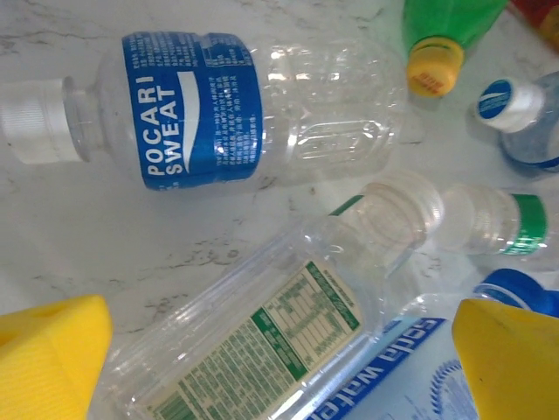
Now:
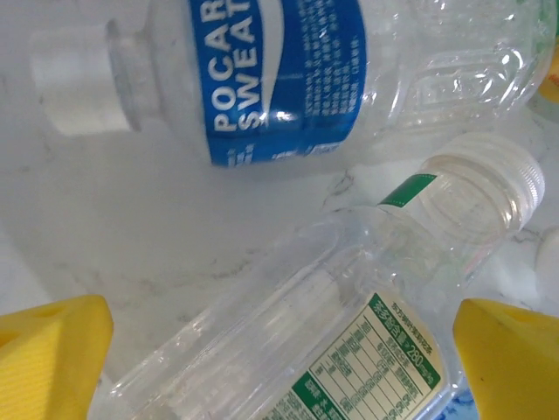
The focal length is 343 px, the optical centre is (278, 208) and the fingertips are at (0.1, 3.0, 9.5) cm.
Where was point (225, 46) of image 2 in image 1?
[155, 122]
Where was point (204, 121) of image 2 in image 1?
[140, 167]
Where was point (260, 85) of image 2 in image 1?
[182, 147]
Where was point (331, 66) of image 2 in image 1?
[235, 135]
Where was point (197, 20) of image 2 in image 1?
[135, 101]
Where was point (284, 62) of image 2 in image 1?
[200, 132]
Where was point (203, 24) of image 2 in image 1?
[140, 104]
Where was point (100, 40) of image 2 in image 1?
[58, 92]
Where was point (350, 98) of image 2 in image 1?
[251, 154]
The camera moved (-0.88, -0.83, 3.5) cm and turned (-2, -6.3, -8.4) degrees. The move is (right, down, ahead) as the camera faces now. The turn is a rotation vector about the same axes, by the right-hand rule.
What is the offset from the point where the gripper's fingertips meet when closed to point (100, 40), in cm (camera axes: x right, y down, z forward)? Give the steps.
Same point in image 1: (58, 92)
Lens distortion: small
With the camera's turn undone = (58, 92) rotated by (2, 6.3, 8.4) degrees = (124, 59)
Shift in x = 124 − 100 = 24 px
Pixels from centre = 124 − 278 = -154 px
Depth = (focal length × move right − pixels from centre × move ahead) ÷ shift = (343 × (-0.88) − (-154) × 3.5) ÷ 24 = (-301.84 − (-539)) ÷ 24 = 237.16 ÷ 24 = 9.9 cm
Right of the camera = (x − centre x) × depth ÷ focal length = (100 − 278) × 9.9 ÷ 343 = -5.1 cm
Down from the camera = (y − centre y) × depth ÷ focal length = (40 − 208) × 9.9 ÷ 343 = -4.8 cm
From the fingertips = (right, down, depth) − fingertips = (-5.1, -4.8, 9.9) − (0.1, 3.0, 9.5) = (-5.2, -7.8, 0.4) cm
Between the fingers? no
